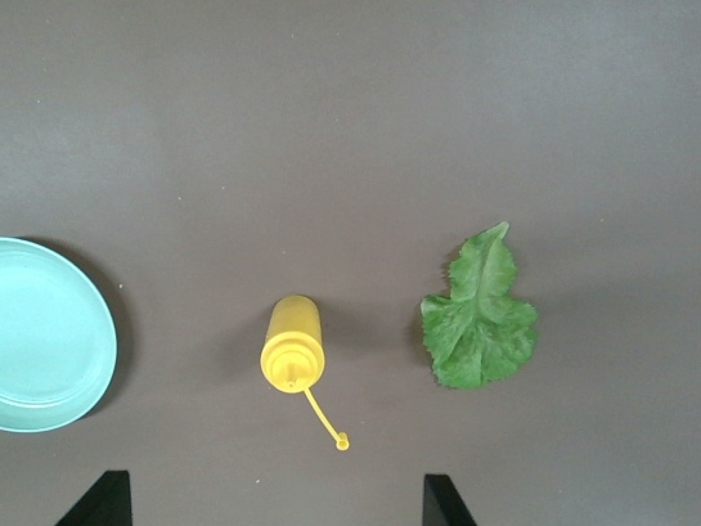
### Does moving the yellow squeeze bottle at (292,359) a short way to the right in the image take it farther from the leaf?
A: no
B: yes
A: no

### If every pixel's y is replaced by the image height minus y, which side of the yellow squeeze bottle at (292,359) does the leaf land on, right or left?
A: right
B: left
A: right

